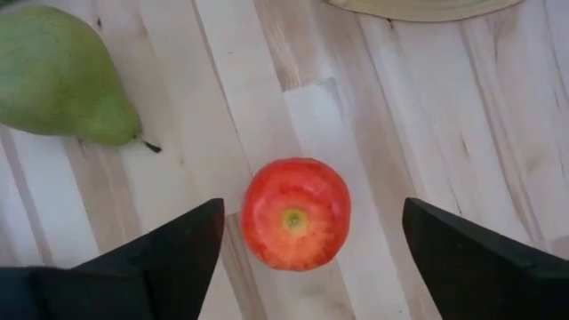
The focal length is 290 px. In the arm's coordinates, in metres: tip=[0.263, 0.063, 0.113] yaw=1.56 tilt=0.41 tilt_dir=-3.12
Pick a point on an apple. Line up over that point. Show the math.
Apple: pixel (295, 212)
Going straight down, the gripper lands at: (307, 198)
Offset right in the picture ≈ -0.008 m
Offset up in the picture ≈ -0.008 m
Picture right, in the arm's axes = (cos(yaw), sin(yaw)) = (cos(1.56), sin(1.56)) = (0.011, 1.000)
Picture up, in the arm's axes = (-sin(yaw), cos(yaw)) = (-1.000, 0.011)
Move = offset right × picture right + offset up × picture up = -0.008 × (0.011, 1.000) + (-0.008) × (-1.000, 0.011) = (0.008, -0.008) m
Target = tip + move = (0.263, 0.063) + (0.008, -0.008) = (0.271, 0.055) m
Distance to move = √(0.008² + (-0.008)²) = 0.011 m
Lined up before the move (within 0.02 m)? 0.011 < 0.02, so yes
